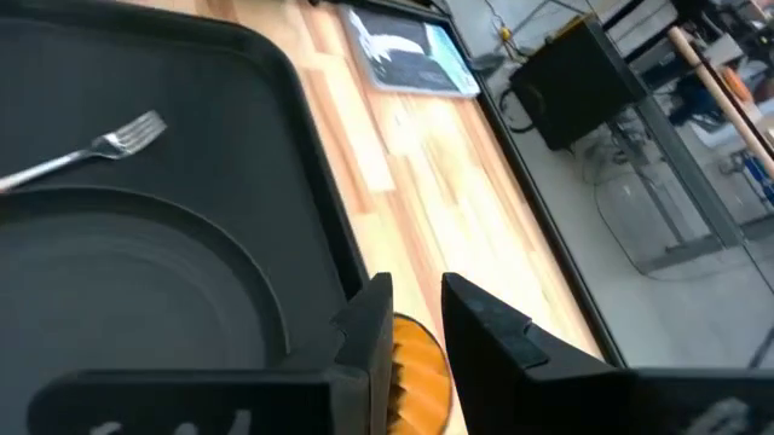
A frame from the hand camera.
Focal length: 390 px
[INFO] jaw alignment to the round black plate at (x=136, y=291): left 19 centimetres / down 9 centimetres
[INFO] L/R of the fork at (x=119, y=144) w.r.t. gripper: left
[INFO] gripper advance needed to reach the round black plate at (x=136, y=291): 15 centimetres
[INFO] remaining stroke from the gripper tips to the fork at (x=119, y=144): 23 centimetres
